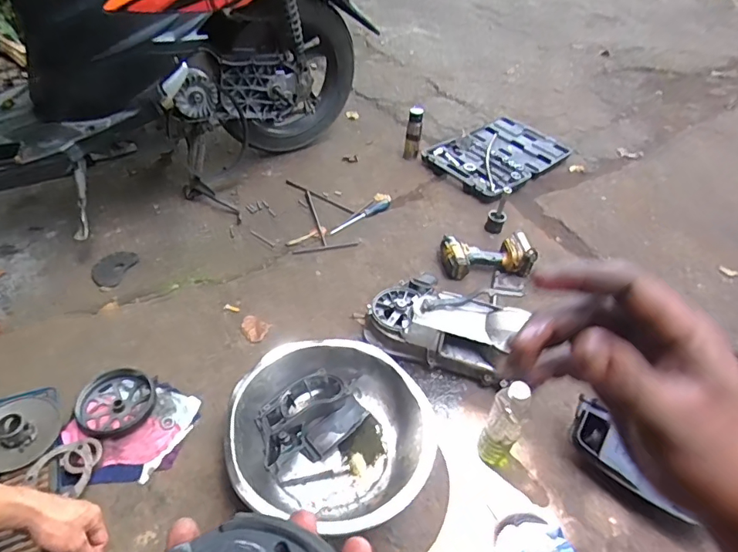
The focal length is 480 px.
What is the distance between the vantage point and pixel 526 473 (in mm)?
926

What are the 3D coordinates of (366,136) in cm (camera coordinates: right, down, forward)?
(-1.1, -56.3, 193.5)

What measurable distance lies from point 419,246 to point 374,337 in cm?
41.2

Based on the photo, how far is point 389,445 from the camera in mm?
929

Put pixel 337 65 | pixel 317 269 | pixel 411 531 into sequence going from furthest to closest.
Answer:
pixel 337 65
pixel 317 269
pixel 411 531

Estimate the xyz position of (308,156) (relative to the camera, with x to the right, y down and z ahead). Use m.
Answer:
(-0.227, -0.450, 1.805)

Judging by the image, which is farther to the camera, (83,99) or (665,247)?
(665,247)

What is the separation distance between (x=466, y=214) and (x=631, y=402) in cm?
141.4

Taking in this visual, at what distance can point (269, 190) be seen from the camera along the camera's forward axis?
1.597 metres

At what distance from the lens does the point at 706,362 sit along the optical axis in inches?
8.68

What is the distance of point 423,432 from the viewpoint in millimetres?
885

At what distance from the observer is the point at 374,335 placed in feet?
3.659

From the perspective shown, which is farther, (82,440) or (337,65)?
(337,65)

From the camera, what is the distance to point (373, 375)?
38.21 inches

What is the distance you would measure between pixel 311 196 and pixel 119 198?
23.62 inches

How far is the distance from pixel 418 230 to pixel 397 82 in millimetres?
1143

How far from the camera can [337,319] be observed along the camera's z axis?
117.8 centimetres

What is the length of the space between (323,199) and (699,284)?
3.821 feet

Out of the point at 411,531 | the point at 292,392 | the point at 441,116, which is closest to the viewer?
the point at 411,531

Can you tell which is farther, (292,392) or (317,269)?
(317,269)

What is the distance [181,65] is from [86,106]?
0.816 feet

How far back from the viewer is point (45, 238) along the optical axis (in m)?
1.346

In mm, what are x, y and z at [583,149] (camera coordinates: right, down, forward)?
(970, -570, 2172)
